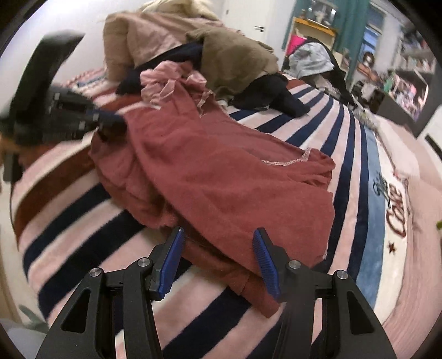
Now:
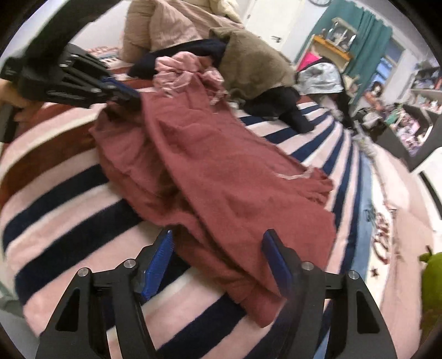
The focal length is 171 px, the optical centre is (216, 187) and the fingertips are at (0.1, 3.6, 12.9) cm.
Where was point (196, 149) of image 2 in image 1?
[177, 155]
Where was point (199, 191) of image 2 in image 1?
[182, 195]
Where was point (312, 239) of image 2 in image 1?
[309, 225]
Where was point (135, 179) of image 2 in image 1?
[130, 191]
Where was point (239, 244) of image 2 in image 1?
[228, 239]
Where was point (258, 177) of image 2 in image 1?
[246, 170]
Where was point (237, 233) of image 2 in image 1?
[225, 229]
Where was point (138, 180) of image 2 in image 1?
[133, 191]
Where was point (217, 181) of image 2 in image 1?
[200, 182]
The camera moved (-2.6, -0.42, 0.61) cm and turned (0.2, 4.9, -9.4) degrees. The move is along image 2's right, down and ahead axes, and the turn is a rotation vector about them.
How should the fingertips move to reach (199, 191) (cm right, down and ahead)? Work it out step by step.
Same point in image 1: (182, 195)
Lens distortion: small
Without the rotation = (182, 195) rotated by (-0.2, -4.9, 9.4) degrees = (166, 189)
Disparity in x = 166 - 199 = -33 px
Pixels from centre = 166 - 216 = -50 px
Depth = (focal length * move right - pixels from centre * move ahead) / disparity = (171 * (-2.6) - (-50) * 0.61) / (-33) = (-444.6 - (-30.5)) / (-33) = -414.1 / (-33) = 12.5 cm
Right of the camera = (x - centre x) * depth / focal length = (199 - 216) * 12.5 / 171 = -1.2 cm
Down from the camera = (y - centre y) * depth / focal length = (191 - 187) * 12.5 / 171 = 0.3 cm
Offset = (right, down, depth) - fingertips = (-1.2, 0.3, 12.5) - (0.1, 3.6, 12.9) = (-1.3, -3.3, -0.4) cm
Between the fingers? no
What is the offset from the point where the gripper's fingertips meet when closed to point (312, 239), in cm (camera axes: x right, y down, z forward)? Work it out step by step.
Same point in image 1: (309, 225)
Lens distortion: too large to triangulate
Depth by eye: about 14.0 cm
Right of the camera: about 9.3 cm
Down from the camera: about 5.0 cm
Offset = (right, down, depth) - fingertips = (9.3, 5.0, 14.0) - (0.1, 3.6, 12.9) = (9.2, 1.4, 1.1) cm
Between the fingers? no
